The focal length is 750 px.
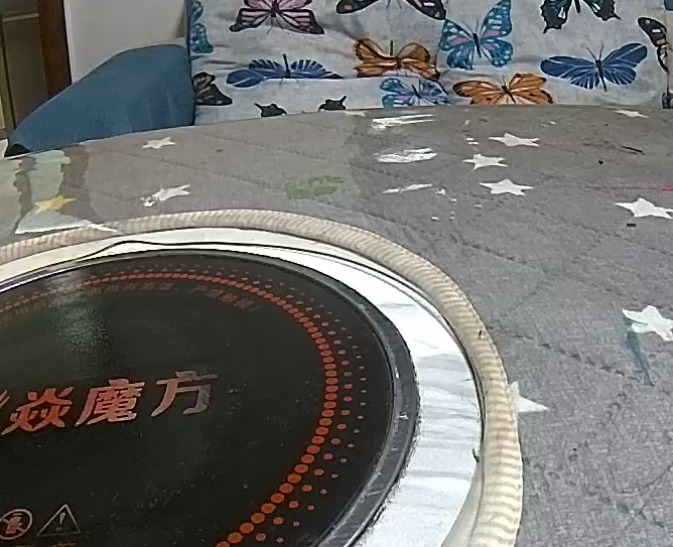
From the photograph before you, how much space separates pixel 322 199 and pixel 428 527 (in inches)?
8.85

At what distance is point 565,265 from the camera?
0.296 meters

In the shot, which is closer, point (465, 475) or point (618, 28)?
point (465, 475)

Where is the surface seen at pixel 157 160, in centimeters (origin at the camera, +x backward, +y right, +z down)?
(-47.0, -11.6, -7.5)

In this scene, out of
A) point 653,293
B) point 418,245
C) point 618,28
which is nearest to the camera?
point 653,293

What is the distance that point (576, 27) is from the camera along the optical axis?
170.4 cm

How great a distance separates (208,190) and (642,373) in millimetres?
260

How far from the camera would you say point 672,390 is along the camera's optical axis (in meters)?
0.212

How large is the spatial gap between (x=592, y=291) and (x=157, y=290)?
17.6 centimetres

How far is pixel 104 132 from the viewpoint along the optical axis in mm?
1241

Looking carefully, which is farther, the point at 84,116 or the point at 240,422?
the point at 84,116

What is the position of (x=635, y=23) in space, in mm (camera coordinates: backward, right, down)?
(-1689, 698, -655)

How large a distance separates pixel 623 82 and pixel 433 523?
1758mm

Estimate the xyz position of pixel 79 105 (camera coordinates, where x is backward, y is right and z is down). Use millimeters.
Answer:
(-1311, -481, -326)

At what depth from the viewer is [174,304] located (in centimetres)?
29.6

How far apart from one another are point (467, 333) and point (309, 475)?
3.27 inches

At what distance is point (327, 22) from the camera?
5.659ft

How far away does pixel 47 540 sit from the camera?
0.183 m

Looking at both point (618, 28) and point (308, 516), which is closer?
point (308, 516)

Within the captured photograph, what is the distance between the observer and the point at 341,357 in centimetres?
25.2

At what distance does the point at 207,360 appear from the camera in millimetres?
257

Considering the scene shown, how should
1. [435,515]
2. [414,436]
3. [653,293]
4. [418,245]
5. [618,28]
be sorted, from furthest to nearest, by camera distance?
[618,28], [418,245], [653,293], [414,436], [435,515]

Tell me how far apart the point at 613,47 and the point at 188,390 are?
5.676ft
